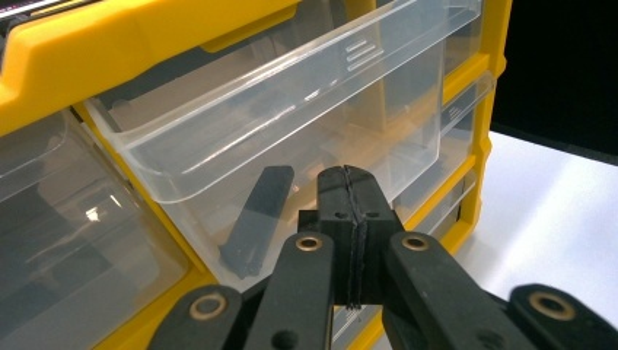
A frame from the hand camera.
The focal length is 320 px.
Judging by eye, the spot at <153, 226> is 12 centimetres from the camera.
In camera coordinates, the spot at <41, 104> has a depth of 7 centimetres.
Taking depth into account, the spot at <153, 293> and the spot at <44, 37> are 10 centimetres apart.
Checking the spot at <44, 37> against the spot at <153, 293>, the farther from the camera turns out to be the spot at <153, 293>.
